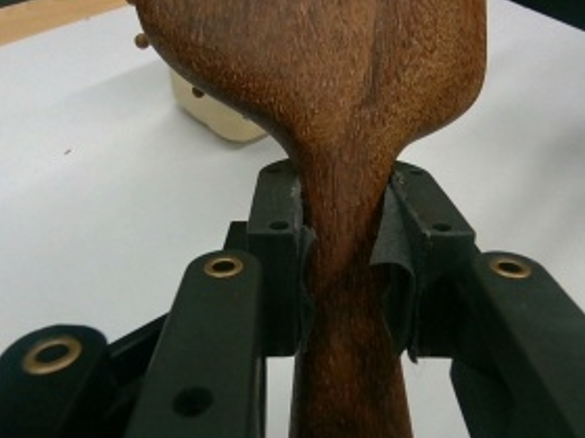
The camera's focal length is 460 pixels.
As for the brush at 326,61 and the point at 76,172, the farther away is the point at 76,172.
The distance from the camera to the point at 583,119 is 38.1 cm.
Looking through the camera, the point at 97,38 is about 39.6 cm away.
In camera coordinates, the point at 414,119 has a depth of 9.1 cm.
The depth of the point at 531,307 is 6.3 cm.
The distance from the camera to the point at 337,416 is 8.2 cm.
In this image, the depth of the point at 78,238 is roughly 26.4 cm.
